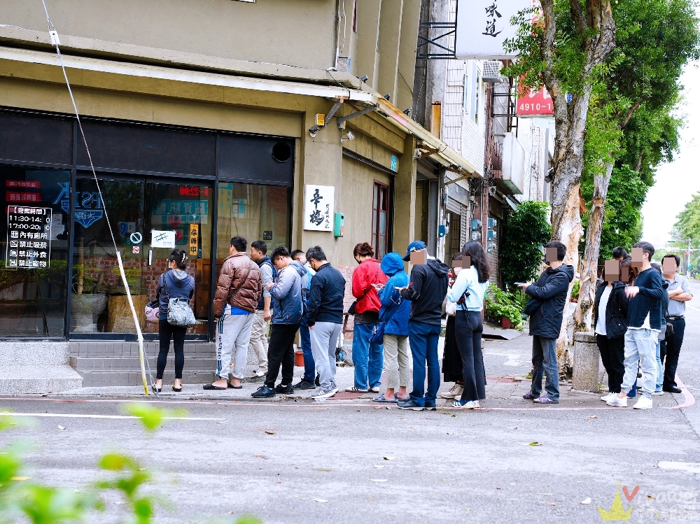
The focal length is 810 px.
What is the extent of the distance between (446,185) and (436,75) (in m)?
3.03

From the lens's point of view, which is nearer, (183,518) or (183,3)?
(183,518)

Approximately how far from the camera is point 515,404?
10406mm

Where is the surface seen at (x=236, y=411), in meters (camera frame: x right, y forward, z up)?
(-1.27, 9.17, -1.69)

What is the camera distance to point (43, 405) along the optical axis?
9258 mm

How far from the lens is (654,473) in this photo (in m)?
6.44

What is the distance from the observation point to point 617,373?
10.8 metres

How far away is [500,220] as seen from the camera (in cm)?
3241

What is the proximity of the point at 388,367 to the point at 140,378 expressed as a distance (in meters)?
3.66

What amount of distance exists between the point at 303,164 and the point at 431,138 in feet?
12.7

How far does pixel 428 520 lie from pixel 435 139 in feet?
41.0

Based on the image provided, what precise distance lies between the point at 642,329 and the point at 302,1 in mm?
7508

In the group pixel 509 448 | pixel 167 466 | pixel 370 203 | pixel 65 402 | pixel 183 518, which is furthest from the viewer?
pixel 370 203

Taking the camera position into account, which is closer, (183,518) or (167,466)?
(183,518)

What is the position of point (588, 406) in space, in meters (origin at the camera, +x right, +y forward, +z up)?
(2.99, 10.21, -1.82)

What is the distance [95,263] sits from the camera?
40.6 ft

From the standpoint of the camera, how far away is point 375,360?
11.0m

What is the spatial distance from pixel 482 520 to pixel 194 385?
7.02 meters

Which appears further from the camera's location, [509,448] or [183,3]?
[183,3]

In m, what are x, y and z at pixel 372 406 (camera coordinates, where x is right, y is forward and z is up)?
(0.28, 9.85, -1.75)

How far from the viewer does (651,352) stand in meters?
9.89

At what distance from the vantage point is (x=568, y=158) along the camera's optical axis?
41.1ft

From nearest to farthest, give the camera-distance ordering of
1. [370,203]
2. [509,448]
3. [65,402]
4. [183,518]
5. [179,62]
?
1. [183,518]
2. [509,448]
3. [65,402]
4. [179,62]
5. [370,203]
